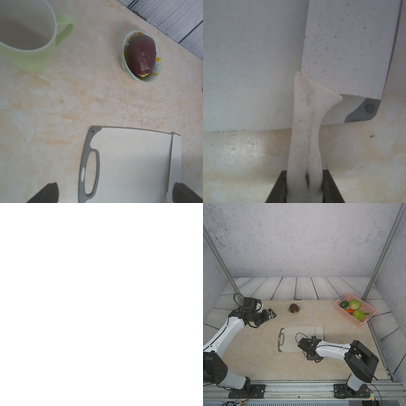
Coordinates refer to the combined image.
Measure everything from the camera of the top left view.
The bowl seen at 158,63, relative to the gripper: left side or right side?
Right
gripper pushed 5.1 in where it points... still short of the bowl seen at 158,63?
Yes
